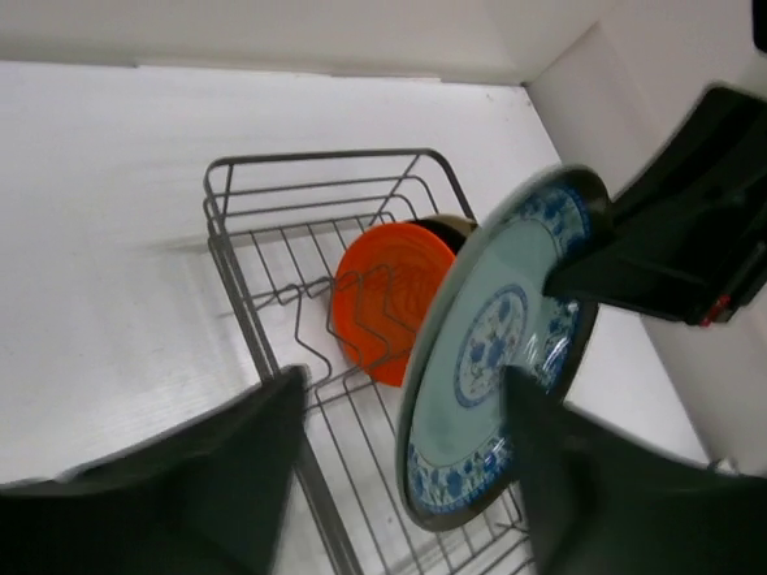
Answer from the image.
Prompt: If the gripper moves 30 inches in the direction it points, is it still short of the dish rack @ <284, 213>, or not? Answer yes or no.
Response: No

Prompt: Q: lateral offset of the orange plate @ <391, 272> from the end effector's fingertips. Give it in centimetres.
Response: Left 2 centimetres

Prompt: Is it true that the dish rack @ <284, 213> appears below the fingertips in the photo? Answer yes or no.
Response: No

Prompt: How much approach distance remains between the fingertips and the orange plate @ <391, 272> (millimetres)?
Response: Approximately 244 millimetres

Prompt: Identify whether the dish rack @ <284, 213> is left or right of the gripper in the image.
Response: Left

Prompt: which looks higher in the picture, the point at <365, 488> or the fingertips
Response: The fingertips

